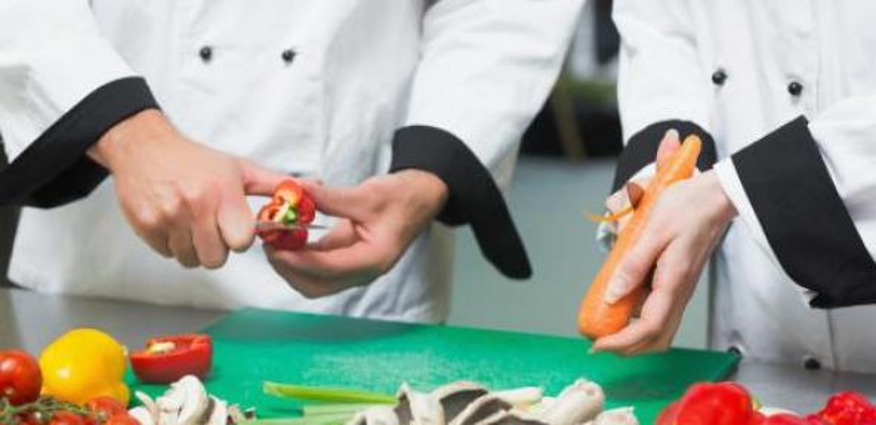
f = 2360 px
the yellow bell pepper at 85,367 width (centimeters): 6.9
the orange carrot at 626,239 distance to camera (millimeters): 1975
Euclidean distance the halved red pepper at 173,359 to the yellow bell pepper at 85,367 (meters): 0.102
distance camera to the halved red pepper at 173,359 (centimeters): 202.4
